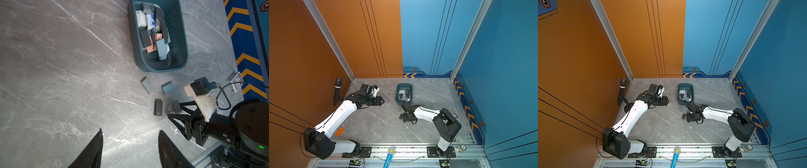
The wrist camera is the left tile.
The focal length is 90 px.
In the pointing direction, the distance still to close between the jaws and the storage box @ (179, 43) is 26.3 centimetres.
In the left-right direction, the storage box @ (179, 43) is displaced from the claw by 15.6 centimetres to the right.
